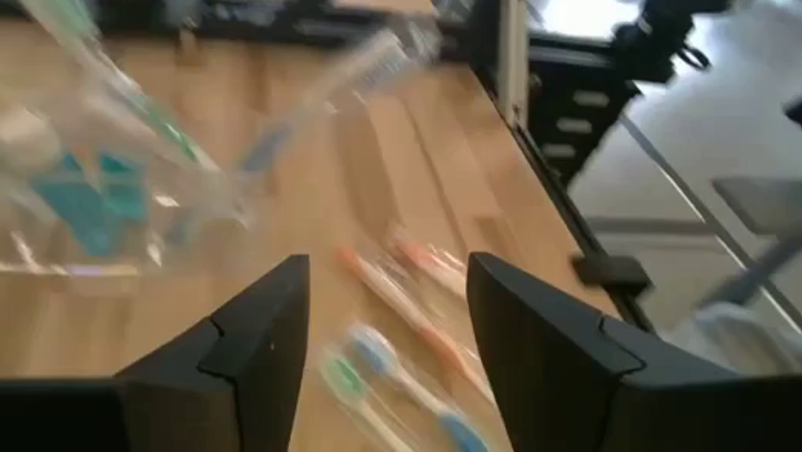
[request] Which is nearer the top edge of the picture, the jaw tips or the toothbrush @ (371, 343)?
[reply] The jaw tips are nearer the top of the picture than the toothbrush @ (371, 343).
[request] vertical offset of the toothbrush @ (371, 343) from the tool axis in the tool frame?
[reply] For the arm to point straight at the toothbrush @ (371, 343), its up/down shift in the gripper frame is 13.2 cm down.
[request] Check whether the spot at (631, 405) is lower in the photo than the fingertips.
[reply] Yes.
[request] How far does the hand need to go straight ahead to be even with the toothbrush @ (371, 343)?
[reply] Projected onto the approach axis, the distance from the fingertips to the toothbrush @ (371, 343) comes to 14.2 cm.
